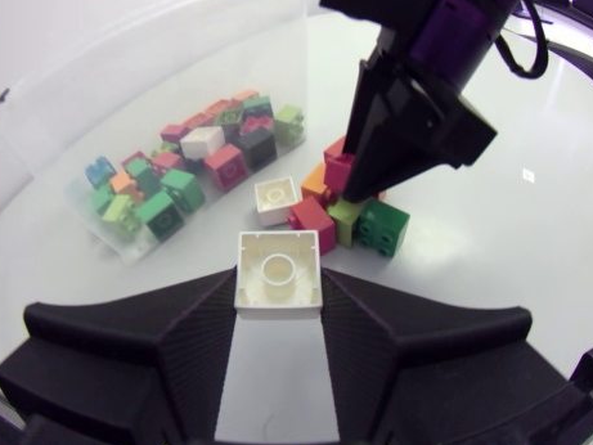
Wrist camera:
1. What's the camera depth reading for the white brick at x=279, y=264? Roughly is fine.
0.11 metres
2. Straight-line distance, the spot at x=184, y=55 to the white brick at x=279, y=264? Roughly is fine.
0.14 metres
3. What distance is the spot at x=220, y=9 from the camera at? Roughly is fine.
0.14 metres
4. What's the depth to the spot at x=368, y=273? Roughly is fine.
0.20 metres
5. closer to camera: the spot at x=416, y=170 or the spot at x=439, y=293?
the spot at x=416, y=170
